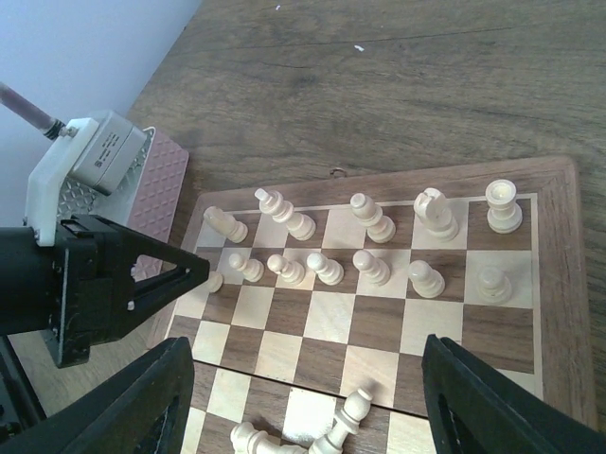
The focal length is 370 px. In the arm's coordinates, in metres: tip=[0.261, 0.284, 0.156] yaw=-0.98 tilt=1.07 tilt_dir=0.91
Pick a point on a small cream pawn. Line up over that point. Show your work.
Small cream pawn: pixel (428, 281)
Spot straight below the gripper: (423, 402)
Error right in the picture ≈ 0.016 m
Error up in the picture ≈ 0.054 m
Picture right, in the arm's axes = (cos(yaw), sin(yaw)) = (cos(-0.98), sin(-0.98)) = (0.557, -0.830)
Picture up, in the arm's axes = (-sin(yaw), cos(yaw)) = (0.830, 0.557)
Move = error right * picture right + error up * picture up = 0.016 * (0.557, -0.830) + 0.054 * (0.830, 0.557) = (0.054, 0.017) m
Goal = tip + move = (0.261, 0.284) + (0.054, 0.017) = (0.315, 0.301) m
Distance to move = sqrt(0.054^2 + 0.017^2) = 0.057 m
Lined up to begin with (within 0.02 m)? 0.057 >= 0.02, so no
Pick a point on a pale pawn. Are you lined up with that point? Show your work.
Pale pawn: pixel (329, 270)
Spot straight below the gripper: (423, 402)
Error right in the picture ≈ -0.042 m
Error up in the picture ≈ 0.075 m
Picture right, in the arm's axes = (cos(yaw), sin(yaw)) = (cos(-0.98), sin(-0.98)) = (0.557, -0.830)
Picture up, in the arm's axes = (-sin(yaw), cos(yaw)) = (0.830, 0.557)
Move = error right * picture right + error up * picture up = -0.042 * (0.557, -0.830) + 0.075 * (0.830, 0.557) = (0.039, 0.077) m
Goal = tip + move = (0.261, 0.284) + (0.039, 0.077) = (0.300, 0.361) m
Distance to move = sqrt(0.039^2 + 0.077^2) = 0.086 m
Lined up (within 0.02 m)? 0.086 >= 0.02, so no
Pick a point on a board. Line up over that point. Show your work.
Board: pixel (316, 338)
Spot straight below the gripper: (423, 402)
Error right in the picture ≈ -0.059 m
Error up in the picture ≈ 0.038 m
Picture right, in the arm's axes = (cos(yaw), sin(yaw)) = (cos(-0.98), sin(-0.98)) = (0.557, -0.830)
Picture up, in the arm's axes = (-sin(yaw), cos(yaw)) = (0.830, 0.557)
Move = error right * picture right + error up * picture up = -0.059 * (0.557, -0.830) + 0.038 * (0.830, 0.557) = (-0.001, 0.070) m
Goal = tip + move = (0.261, 0.284) + (-0.001, 0.070) = (0.260, 0.354) m
Distance to move = sqrt((-0.001)^2 + 0.070^2) = 0.070 m
Lined up to begin with (within 0.02 m)? 0.070 >= 0.02, so no
